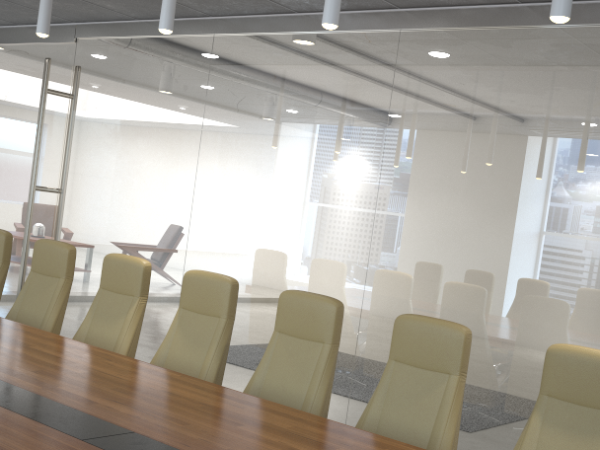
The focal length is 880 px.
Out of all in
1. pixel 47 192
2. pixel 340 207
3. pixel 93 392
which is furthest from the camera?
pixel 47 192

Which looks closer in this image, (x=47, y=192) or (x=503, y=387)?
(x=503, y=387)

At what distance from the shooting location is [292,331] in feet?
16.3

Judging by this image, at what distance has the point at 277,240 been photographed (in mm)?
7402

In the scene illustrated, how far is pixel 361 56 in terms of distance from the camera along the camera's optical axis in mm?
7005

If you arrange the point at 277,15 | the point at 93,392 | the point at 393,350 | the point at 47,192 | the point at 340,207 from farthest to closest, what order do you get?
the point at 47,192
the point at 277,15
the point at 340,207
the point at 393,350
the point at 93,392

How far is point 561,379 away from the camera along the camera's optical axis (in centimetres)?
407

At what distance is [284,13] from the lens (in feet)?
24.5

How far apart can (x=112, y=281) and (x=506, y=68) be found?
3129 millimetres

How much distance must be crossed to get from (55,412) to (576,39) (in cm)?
422

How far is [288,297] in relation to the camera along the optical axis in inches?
198

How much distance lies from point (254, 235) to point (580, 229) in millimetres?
2868

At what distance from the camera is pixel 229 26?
789 cm

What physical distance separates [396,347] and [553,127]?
7.49ft

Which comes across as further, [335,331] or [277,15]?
[277,15]

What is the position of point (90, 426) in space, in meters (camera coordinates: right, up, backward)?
(-0.83, -0.80, -3.45)

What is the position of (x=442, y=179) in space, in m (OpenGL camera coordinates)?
(1.05, 0.34, -6.48)

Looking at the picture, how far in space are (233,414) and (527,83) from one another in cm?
341

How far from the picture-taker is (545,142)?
19.7 ft

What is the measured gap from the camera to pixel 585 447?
3924 millimetres

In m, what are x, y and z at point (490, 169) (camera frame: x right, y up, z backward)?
(1.36, 0.40, -6.24)

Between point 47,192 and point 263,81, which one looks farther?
point 47,192

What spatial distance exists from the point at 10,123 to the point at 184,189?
9.63 feet
